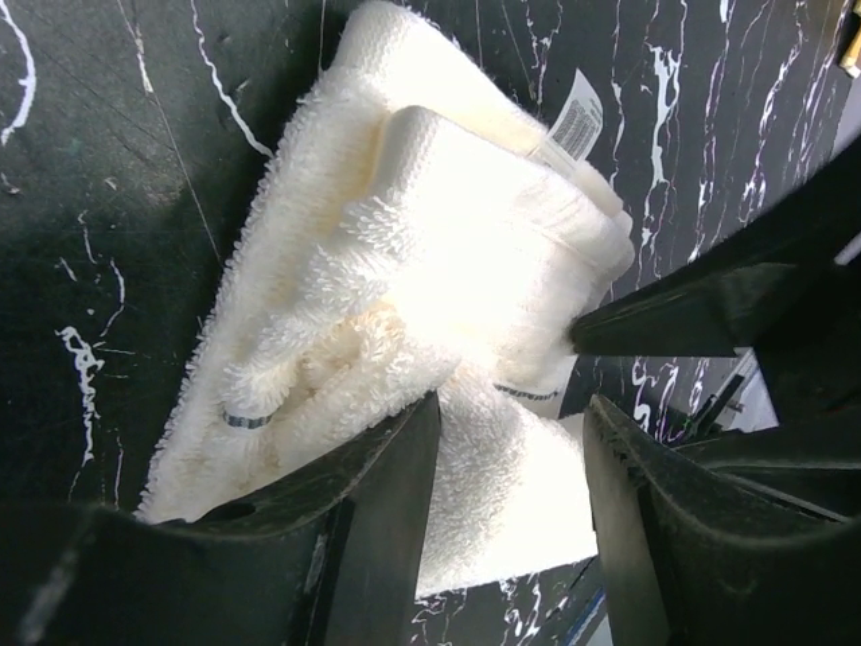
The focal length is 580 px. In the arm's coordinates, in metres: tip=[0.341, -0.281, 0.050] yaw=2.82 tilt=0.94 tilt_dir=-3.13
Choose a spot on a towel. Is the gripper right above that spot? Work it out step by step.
Towel: pixel (425, 255)
Spot straight below the gripper: (472, 384)
Gap right in the picture: about -0.007 m
Gap up in the picture: about 0.040 m
Picture right, in the arm's axes = (cos(yaw), sin(yaw)) = (cos(2.82), sin(2.82)) = (-0.949, 0.316)
Picture up, in the arm's axes = (-sin(yaw), cos(yaw)) = (-0.316, -0.949)
Move = gap right * picture right + gap up * picture up = -0.007 * (-0.949, 0.316) + 0.040 * (-0.316, -0.949) = (-0.006, -0.040) m
Goal = tip + move = (0.341, -0.281) + (-0.006, -0.040) = (0.335, -0.321) m
Length of the move = sqrt((-0.006)^2 + (-0.040)^2) = 0.040 m
Lined up (within 0.02 m)? 0.040 >= 0.02, so no
